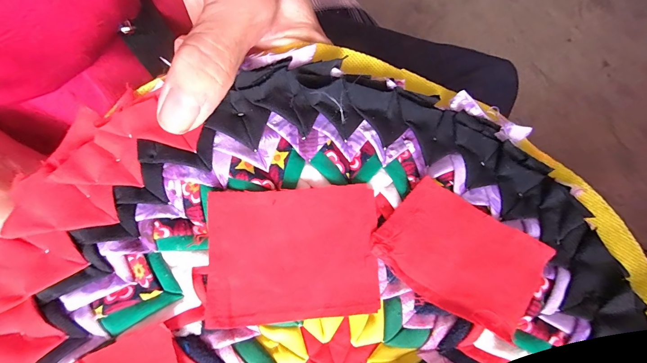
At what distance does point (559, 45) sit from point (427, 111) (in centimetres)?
141.2

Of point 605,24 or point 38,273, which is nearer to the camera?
point 38,273

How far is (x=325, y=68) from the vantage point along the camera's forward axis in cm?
13.8

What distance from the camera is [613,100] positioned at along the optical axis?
1.054m

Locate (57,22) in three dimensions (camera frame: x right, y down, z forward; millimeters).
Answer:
(-132, -79, 149)

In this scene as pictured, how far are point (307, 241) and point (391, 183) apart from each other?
0.049 metres

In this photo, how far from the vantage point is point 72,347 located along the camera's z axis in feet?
0.399

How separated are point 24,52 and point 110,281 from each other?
0.125 m

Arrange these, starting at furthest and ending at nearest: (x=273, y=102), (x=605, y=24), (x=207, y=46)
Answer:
1. (x=605, y=24)
2. (x=273, y=102)
3. (x=207, y=46)

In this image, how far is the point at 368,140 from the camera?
145 mm

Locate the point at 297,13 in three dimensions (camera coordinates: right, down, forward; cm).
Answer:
(-1.2, -7.9, 14.0)

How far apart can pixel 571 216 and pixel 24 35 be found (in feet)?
0.886

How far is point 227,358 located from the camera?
0.122m

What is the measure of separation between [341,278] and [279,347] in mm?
39

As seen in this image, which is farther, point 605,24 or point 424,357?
point 605,24

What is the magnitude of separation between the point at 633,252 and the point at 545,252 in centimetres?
4.4

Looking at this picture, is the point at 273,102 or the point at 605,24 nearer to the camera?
the point at 273,102

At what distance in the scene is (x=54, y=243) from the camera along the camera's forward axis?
0.127 m

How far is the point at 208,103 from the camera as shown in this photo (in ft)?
0.409

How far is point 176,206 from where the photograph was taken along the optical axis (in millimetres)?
129

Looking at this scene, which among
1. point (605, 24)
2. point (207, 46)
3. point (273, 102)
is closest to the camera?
point (207, 46)

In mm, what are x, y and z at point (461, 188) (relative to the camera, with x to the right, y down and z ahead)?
(67, 3, 145)

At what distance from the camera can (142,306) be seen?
0.409ft
